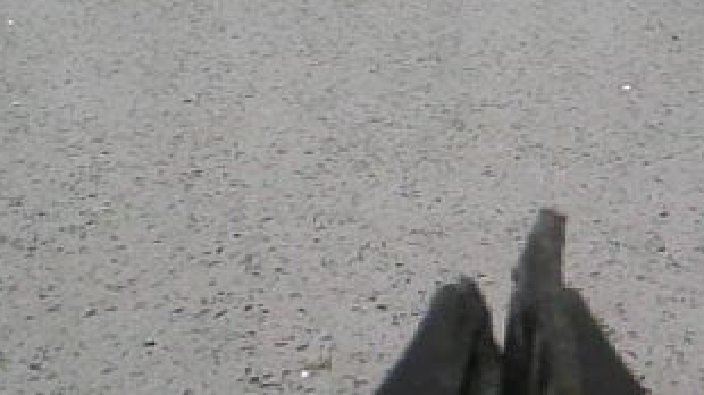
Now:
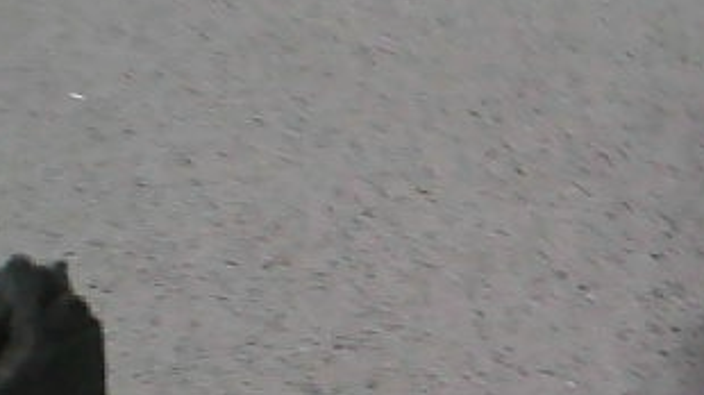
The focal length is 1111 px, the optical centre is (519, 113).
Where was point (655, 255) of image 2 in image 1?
out of view
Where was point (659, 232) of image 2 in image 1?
out of view
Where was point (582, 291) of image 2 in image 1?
out of view
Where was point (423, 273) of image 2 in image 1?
[574, 78]
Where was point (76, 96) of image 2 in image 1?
out of view
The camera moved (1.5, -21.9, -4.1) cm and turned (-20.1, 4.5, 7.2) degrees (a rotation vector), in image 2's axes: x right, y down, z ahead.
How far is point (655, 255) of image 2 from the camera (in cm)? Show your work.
Same point in image 1: out of view, so can't triangulate
Estimated depth ≈ 43.4 cm
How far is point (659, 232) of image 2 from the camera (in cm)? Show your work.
Same point in image 1: out of view, so can't triangulate
Estimated depth ≈ 44.3 cm
